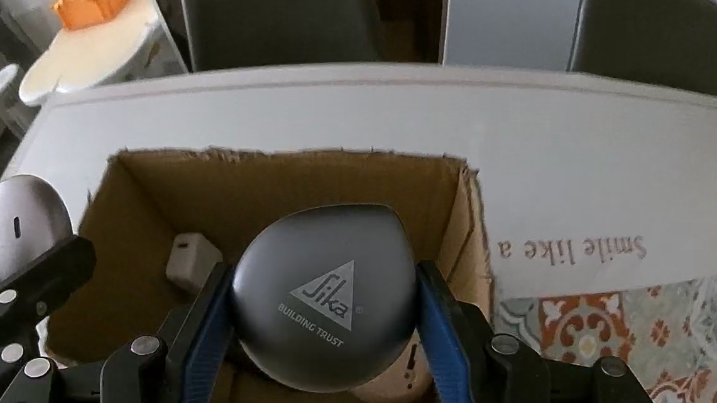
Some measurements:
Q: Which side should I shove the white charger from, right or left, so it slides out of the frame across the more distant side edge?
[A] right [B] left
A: [B] left
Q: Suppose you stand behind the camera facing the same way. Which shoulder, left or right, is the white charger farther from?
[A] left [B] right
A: [B] right
